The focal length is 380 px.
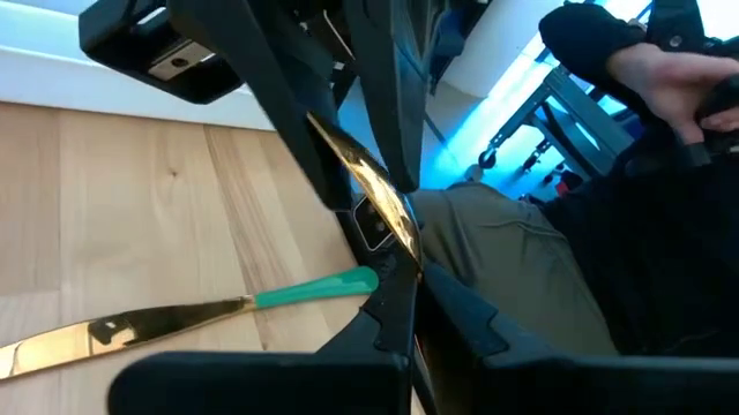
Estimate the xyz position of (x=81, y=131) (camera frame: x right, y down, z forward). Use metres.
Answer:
(-0.204, -0.056, 0.259)

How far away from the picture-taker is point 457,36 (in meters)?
1.95

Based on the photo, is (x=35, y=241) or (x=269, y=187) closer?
(x=35, y=241)

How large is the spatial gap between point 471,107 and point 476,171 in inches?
35.69

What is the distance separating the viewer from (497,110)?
3240 millimetres

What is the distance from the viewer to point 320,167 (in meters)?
0.11

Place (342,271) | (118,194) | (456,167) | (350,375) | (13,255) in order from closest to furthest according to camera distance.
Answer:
(350,375), (13,255), (118,194), (342,271), (456,167)

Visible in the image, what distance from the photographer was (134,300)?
0.21 meters

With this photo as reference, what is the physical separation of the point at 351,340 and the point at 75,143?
0.28 meters

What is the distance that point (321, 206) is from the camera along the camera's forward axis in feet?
1.08

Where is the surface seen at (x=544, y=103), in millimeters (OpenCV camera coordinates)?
(964, -610, 2094)

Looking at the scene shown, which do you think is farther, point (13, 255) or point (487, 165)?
point (487, 165)

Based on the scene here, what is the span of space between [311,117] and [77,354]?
6.92 inches

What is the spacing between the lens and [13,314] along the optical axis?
18.0 centimetres

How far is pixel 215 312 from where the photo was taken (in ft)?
0.74

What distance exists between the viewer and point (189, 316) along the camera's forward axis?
217 mm

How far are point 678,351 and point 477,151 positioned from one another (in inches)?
89.48
